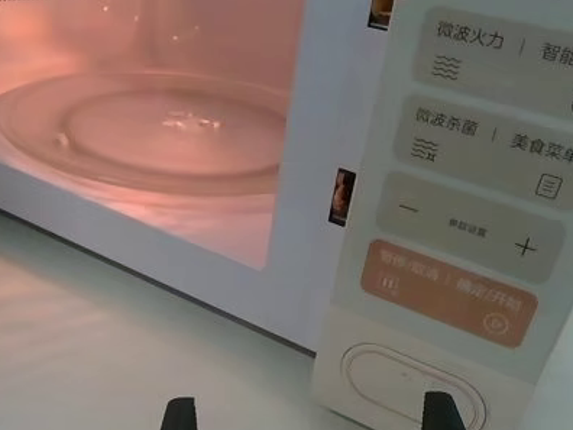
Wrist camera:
Let me know the depth of the point at (272, 60).

About 0.522 m from the camera.

For this image, determine the depth of the point at (478, 123).

0.172 m from the camera.

What's the z-distance of the point at (18, 138) from the camera?

It's about 0.354 m away.

Is the point at (300, 329) set back farther from the camera than the point at (554, 254)? (Y/N)

Y

camera to the point at (304, 78) distance pls

Roughly 0.213 m.

Is the point at (391, 335) nearer than 0.41 m to the camera or not? (Y/N)

Y

